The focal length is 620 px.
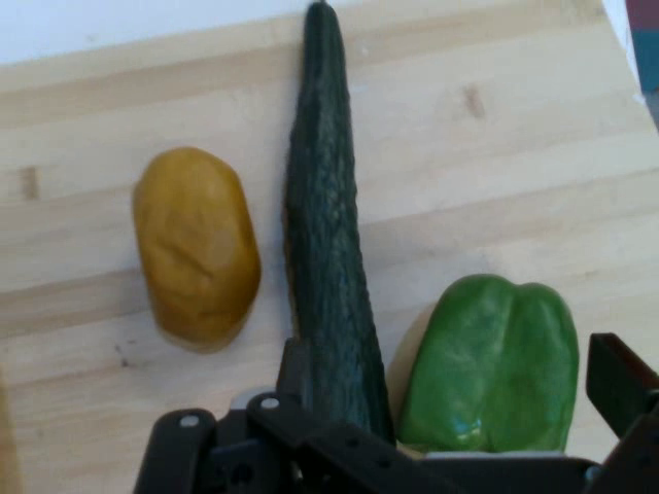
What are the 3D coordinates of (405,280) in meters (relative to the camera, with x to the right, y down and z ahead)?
(0.039, 0.017, 0.319)

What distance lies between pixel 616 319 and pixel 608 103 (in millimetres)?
124

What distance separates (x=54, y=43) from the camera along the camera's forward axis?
0.384 meters

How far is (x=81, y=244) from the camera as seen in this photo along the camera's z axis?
0.328 metres

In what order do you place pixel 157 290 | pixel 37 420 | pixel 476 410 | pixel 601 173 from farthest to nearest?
pixel 601 173 → pixel 37 420 → pixel 157 290 → pixel 476 410

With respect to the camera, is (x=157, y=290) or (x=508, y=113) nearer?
(x=157, y=290)

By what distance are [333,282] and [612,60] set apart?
217 mm

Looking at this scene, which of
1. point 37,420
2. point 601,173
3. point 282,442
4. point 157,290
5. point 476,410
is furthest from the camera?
point 601,173

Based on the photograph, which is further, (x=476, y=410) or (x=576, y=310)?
(x=576, y=310)

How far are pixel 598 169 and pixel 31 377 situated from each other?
0.310 meters

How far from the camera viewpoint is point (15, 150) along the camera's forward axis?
1.137 feet

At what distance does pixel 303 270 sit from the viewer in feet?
0.955

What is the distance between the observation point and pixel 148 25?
0.386 m

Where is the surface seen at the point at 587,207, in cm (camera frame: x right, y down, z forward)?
(13.6, -2.1, 33.1)

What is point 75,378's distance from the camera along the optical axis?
305mm

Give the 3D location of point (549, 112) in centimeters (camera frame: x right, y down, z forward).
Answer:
(12.2, -7.5, 35.0)

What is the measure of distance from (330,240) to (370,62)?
0.422 feet

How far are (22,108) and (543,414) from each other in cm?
31.5

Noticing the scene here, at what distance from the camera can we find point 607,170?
0.338m

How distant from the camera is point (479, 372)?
0.816 feet

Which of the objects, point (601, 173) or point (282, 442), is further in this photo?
point (601, 173)

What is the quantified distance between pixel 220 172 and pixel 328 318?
8.3 cm

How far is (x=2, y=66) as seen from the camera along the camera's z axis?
1.199 feet
